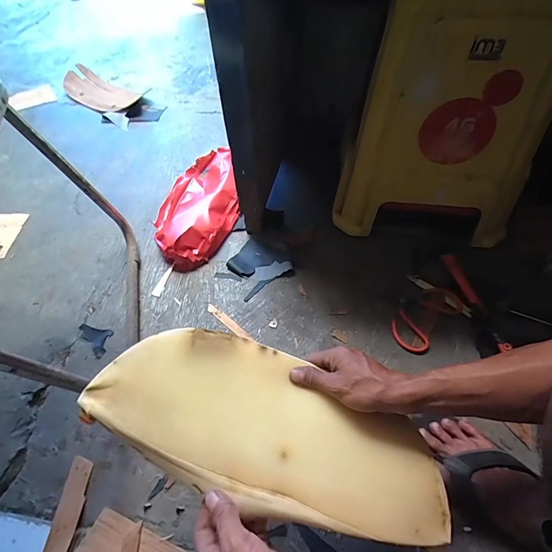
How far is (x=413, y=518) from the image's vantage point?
39.9 centimetres

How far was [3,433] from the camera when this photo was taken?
1.992ft

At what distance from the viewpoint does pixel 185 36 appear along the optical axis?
5.043 feet

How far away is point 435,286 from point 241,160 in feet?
1.518

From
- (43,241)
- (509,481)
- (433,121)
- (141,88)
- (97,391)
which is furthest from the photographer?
(141,88)

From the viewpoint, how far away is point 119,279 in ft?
2.509

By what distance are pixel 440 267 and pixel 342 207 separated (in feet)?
0.799

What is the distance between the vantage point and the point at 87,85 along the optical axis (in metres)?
1.179

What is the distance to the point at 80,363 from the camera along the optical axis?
2.192 feet

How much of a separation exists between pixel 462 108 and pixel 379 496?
0.585 metres

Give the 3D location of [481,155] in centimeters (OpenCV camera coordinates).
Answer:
(37.0, -21.7, 63.6)

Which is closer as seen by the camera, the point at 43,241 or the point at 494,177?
the point at 494,177

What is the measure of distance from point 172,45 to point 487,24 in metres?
1.519

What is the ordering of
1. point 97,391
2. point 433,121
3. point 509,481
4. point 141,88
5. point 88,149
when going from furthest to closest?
point 141,88 → point 88,149 → point 433,121 → point 509,481 → point 97,391

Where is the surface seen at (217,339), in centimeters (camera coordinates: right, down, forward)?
(-7.4, 8.0, 44.5)

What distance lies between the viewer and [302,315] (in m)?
0.716

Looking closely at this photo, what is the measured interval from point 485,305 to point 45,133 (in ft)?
4.178

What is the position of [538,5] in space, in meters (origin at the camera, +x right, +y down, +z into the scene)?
(0.356, -0.367, 0.480)

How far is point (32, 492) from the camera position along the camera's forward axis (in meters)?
0.557

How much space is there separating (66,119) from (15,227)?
436 millimetres

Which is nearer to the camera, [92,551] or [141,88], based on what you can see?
[92,551]

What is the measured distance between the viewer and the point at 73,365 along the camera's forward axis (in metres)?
0.668

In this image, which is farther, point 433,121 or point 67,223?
point 67,223
